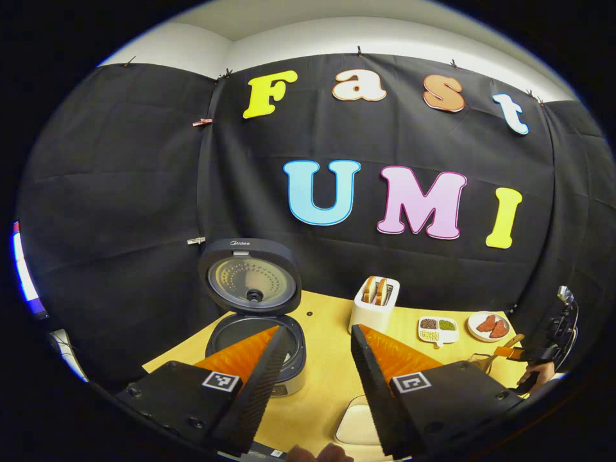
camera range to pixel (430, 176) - 0.660m
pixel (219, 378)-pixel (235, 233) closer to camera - pixel (219, 378)
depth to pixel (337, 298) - 0.846m
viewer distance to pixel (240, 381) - 0.066m
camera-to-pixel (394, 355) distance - 0.087m
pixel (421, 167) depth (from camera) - 0.666m
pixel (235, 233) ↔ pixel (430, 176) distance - 0.964m
